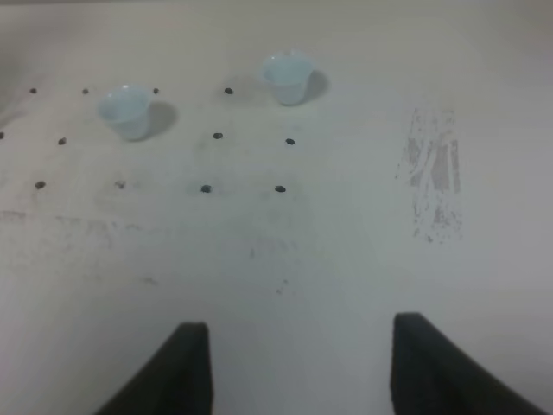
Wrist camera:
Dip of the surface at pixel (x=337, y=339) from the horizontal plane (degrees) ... 0 deg
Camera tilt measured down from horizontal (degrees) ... 50 deg
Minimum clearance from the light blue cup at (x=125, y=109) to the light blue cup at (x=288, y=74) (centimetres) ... 11.5cm
